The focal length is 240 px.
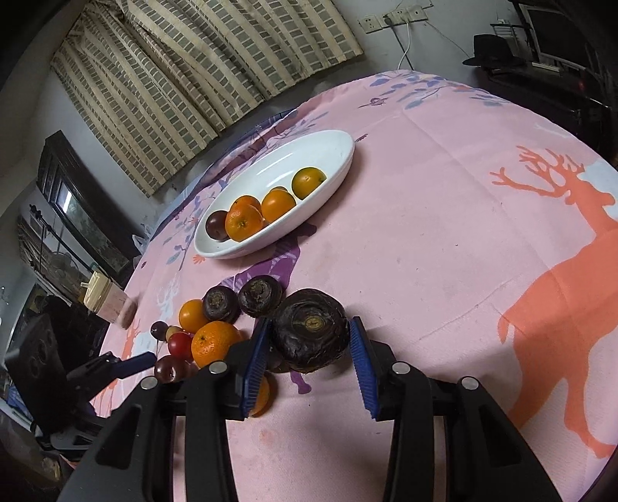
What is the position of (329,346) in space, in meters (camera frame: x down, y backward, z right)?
(0.041, -0.111, 0.009)

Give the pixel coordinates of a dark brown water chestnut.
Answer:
[311,335]

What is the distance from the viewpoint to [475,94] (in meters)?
0.224

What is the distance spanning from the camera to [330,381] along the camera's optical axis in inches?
5.02

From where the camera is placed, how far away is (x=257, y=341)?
0.323ft

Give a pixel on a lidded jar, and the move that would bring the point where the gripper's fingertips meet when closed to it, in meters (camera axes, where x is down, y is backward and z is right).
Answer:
[108, 303], offset (0.044, -0.212, -0.401)

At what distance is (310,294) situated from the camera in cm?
12.9

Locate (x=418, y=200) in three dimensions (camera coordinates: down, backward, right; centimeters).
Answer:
(-5.2, -17.8, 8.9)

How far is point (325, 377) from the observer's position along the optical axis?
13.2 centimetres

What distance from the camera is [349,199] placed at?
229mm

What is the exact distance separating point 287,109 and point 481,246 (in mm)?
1140

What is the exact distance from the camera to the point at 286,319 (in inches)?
4.67

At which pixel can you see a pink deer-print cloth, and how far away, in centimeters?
[464,216], 14.2 centimeters

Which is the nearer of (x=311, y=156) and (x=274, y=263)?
(x=274, y=263)

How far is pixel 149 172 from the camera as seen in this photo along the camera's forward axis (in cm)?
105.0

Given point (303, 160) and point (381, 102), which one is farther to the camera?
point (381, 102)

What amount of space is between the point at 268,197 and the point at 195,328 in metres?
0.153

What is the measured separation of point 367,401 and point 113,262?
2117mm

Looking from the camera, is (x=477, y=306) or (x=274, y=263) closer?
(x=477, y=306)

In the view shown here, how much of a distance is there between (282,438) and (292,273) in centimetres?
13.5
